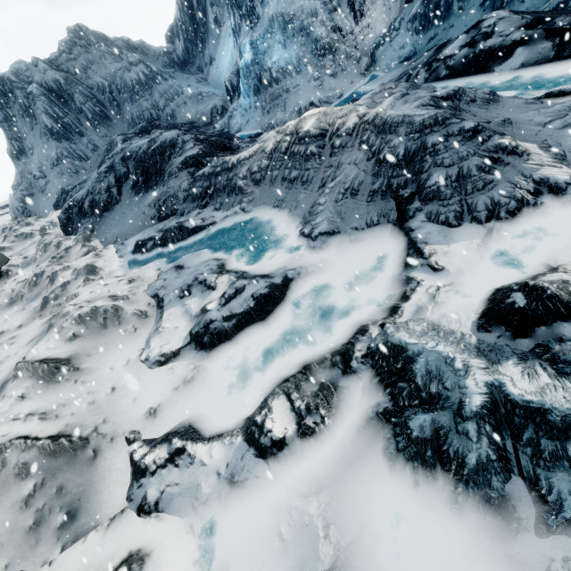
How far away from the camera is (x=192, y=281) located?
8023 millimetres

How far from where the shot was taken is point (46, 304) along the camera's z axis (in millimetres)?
9930

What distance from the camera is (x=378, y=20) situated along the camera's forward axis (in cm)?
1670

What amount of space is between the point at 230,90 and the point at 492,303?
26.7 meters

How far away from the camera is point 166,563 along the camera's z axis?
3693 millimetres

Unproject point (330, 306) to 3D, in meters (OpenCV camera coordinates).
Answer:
(0.95, 0.44, 6.00)

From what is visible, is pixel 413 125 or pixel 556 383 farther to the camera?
pixel 413 125

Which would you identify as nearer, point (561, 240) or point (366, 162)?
point (561, 240)

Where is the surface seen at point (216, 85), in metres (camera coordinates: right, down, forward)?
(-7.30, -21.13, 30.12)

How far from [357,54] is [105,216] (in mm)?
17441

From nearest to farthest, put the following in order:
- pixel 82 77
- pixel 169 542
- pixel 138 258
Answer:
pixel 169 542, pixel 138 258, pixel 82 77

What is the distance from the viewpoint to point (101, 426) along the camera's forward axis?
5410 mm

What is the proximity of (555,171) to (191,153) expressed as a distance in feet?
44.6

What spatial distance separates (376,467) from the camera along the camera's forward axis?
3.67 metres

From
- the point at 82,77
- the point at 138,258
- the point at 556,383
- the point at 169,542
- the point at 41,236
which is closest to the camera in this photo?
the point at 556,383

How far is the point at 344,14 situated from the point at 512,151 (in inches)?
699

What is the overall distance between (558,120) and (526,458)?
24.6 ft

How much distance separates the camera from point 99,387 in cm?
620

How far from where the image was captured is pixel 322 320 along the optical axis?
19.3ft

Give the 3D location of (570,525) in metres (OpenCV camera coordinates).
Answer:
(2.62, 2.21, 2.63)

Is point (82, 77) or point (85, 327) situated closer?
point (85, 327)

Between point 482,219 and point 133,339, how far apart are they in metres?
8.36

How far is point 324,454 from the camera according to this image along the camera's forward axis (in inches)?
159
